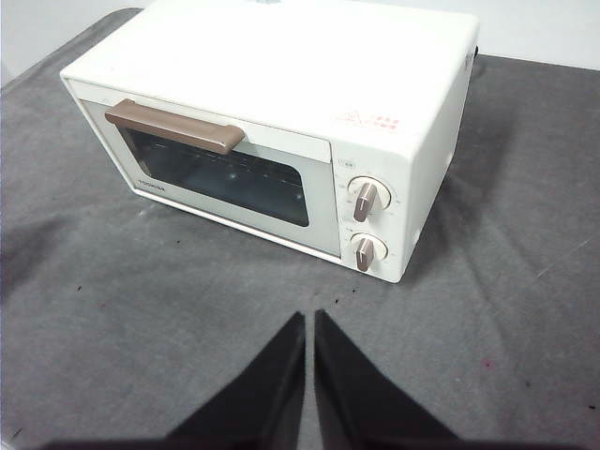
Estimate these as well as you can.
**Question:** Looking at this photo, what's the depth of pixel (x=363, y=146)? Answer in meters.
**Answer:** 0.308

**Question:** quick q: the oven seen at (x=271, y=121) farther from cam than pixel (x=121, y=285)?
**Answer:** no

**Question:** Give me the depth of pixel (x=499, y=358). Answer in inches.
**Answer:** 15.7

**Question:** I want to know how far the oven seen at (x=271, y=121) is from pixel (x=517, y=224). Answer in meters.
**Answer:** 0.325

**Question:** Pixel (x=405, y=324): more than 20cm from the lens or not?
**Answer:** yes

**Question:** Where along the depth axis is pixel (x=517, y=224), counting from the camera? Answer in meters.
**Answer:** 0.491

